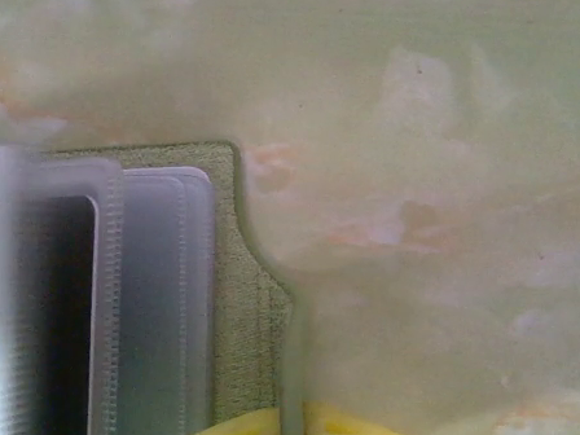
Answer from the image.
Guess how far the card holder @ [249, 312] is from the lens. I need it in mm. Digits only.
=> 96
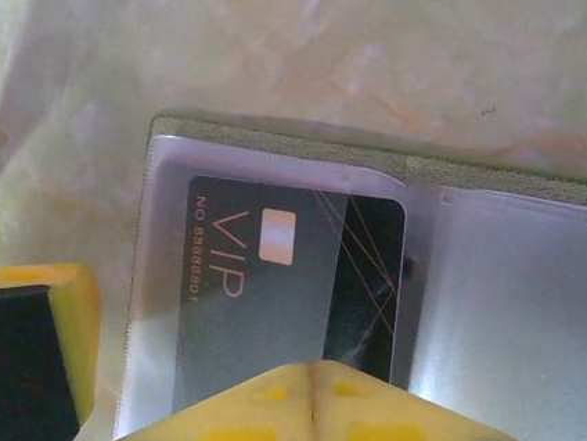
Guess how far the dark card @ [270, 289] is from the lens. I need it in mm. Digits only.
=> 131
